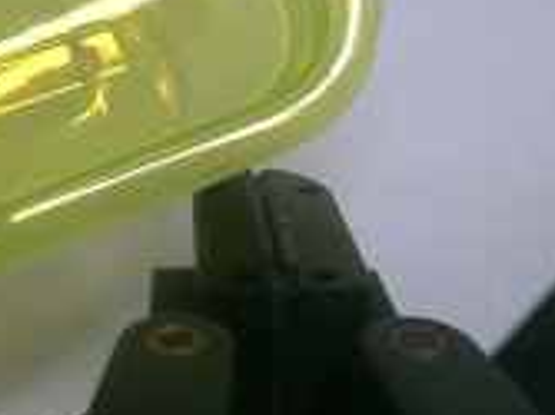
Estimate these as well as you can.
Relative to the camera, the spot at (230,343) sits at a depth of 7.6 cm.
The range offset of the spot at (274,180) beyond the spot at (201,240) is 2.3 cm.
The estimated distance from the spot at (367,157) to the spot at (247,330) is 7.6 cm.
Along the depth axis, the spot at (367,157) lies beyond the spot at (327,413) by 6.8 cm.
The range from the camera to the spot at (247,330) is 8.3 cm.
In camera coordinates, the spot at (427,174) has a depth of 15.6 cm.
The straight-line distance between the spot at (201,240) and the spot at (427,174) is 7.5 cm.
